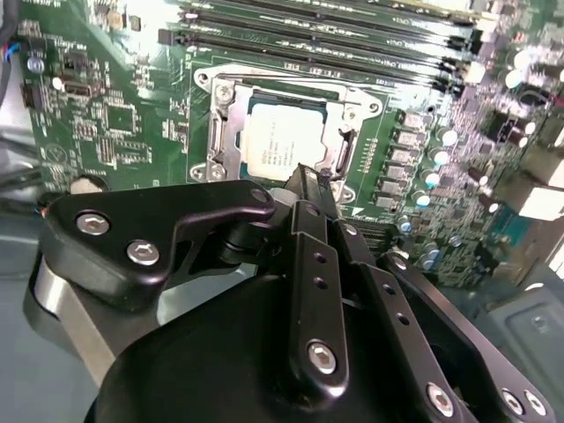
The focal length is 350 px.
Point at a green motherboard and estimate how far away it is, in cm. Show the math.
Location: (394, 96)
Opposite edges: (36, 142), (544, 142)
Size in the image = 544 − 36 = 508 px
True size ≈ 29.4 cm
Depth = focal length × true size ÷ size in the image = 350 × 29.4 ÷ 508 = 20.3 cm
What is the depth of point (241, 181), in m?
0.114
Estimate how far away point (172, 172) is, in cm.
21.2
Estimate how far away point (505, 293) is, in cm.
22.7
